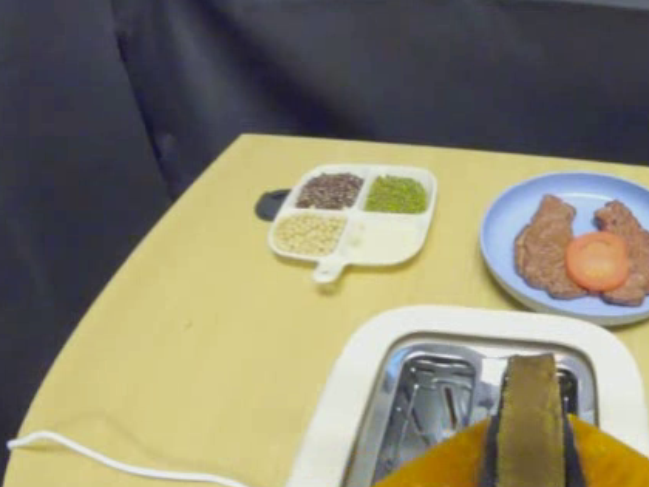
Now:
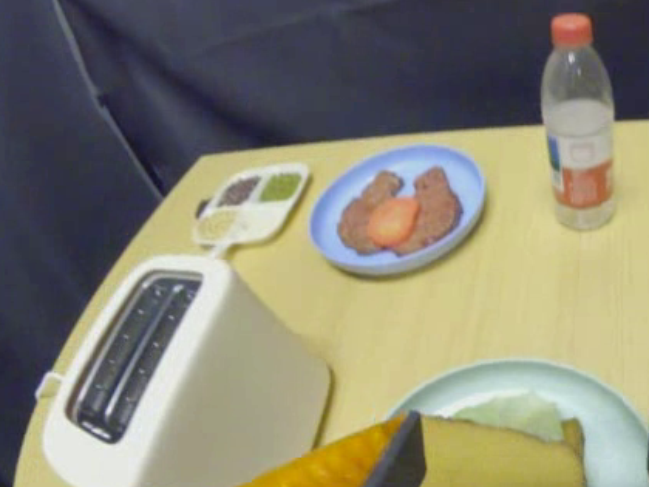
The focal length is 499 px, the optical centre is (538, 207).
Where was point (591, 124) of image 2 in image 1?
out of view
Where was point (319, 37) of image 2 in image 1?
[444, 21]
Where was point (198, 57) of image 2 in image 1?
[269, 11]
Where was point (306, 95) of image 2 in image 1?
[402, 86]
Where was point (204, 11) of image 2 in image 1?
out of view
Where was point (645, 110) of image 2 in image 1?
out of view
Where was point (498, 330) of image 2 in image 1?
out of view
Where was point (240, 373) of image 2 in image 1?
out of view
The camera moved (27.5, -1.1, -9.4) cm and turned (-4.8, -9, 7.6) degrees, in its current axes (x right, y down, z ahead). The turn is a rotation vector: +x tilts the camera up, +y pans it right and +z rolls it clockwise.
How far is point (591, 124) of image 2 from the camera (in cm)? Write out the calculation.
In image 1: out of view, so can't triangulate
Estimated depth ≈ 41.4 cm
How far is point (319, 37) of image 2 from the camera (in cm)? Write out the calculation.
In image 1: (444, 21)
Lens distortion: too large to triangulate
Estimated depth ≈ 68.4 cm
